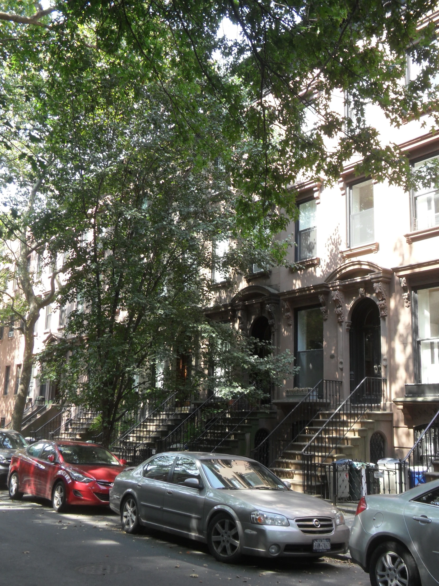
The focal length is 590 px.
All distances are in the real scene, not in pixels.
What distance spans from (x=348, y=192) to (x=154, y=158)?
19.0 ft

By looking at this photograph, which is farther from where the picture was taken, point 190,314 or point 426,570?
point 190,314

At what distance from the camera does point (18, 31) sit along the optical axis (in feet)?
46.8

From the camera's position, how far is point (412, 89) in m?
9.88

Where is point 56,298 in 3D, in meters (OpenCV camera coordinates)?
(-4.84, 0.15, 17.44)

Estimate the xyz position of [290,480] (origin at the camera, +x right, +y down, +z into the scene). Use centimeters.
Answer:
(168, 441, 1384)

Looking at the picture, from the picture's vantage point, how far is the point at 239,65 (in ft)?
33.5

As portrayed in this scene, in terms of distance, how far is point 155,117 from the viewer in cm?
1523

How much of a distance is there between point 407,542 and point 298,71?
7356 mm

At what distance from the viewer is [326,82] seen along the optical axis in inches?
401

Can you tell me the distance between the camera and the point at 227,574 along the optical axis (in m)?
7.43

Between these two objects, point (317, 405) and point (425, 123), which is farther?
point (317, 405)

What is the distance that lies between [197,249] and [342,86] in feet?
23.0

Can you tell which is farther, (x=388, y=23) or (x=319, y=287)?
(x=319, y=287)

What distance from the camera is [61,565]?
7.54m

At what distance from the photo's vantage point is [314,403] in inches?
642

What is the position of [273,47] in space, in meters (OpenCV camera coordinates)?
(0.85, -3.87, 9.28)

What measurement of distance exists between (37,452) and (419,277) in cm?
1026

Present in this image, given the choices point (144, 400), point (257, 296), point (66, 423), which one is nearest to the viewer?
point (144, 400)

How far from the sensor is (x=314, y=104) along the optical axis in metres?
11.7

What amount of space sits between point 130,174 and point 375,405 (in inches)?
352

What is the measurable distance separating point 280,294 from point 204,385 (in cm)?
426

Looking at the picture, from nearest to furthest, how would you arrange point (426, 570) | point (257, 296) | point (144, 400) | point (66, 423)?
1. point (426, 570)
2. point (144, 400)
3. point (257, 296)
4. point (66, 423)
